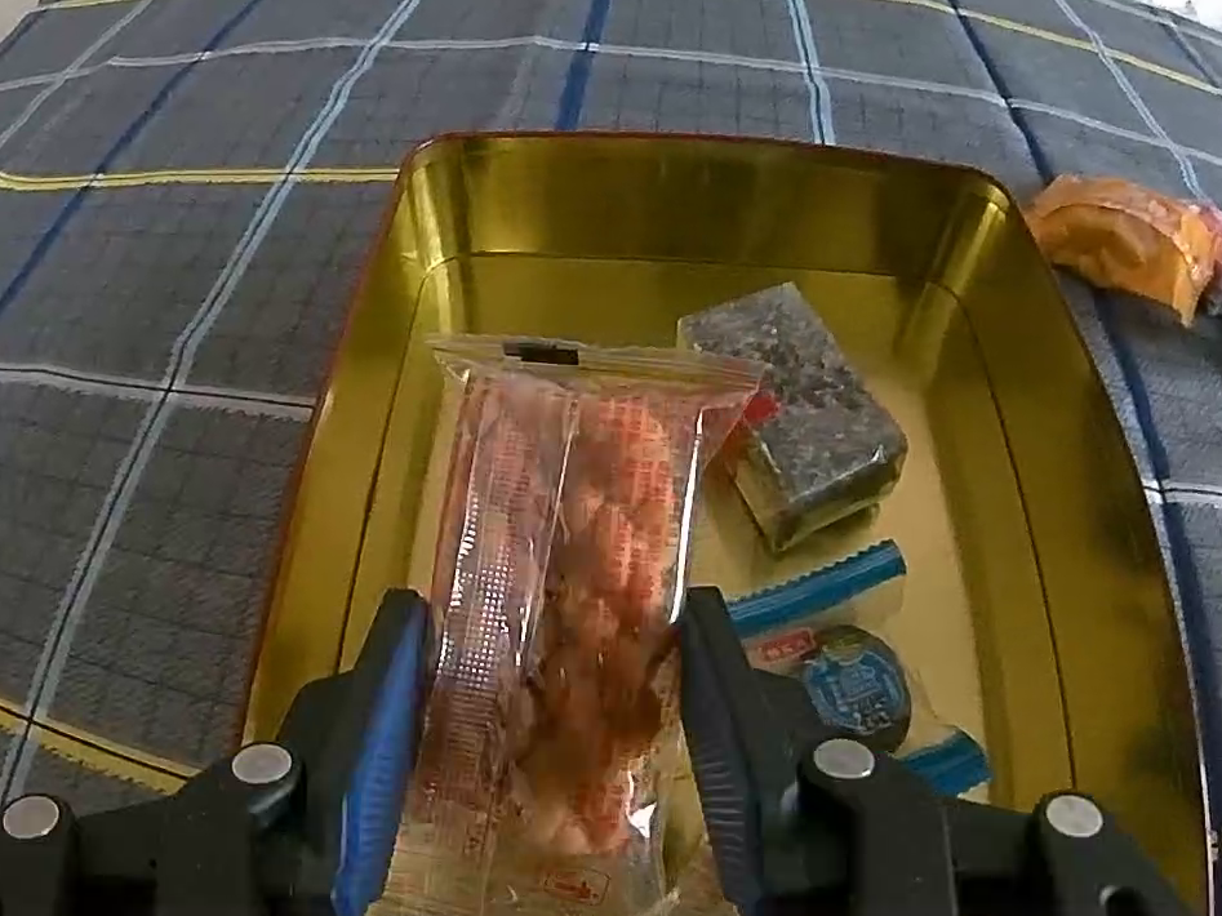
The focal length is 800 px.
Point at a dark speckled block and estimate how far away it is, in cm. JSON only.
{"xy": [798, 425], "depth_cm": 17.9}
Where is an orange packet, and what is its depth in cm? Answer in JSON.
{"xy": [1127, 231], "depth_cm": 22.5}
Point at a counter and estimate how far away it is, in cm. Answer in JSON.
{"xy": [43, 373], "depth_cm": 23.4}
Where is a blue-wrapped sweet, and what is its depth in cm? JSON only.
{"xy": [856, 676], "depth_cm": 14.8}
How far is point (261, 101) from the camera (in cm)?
32.9
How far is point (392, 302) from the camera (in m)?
0.20
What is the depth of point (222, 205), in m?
0.28
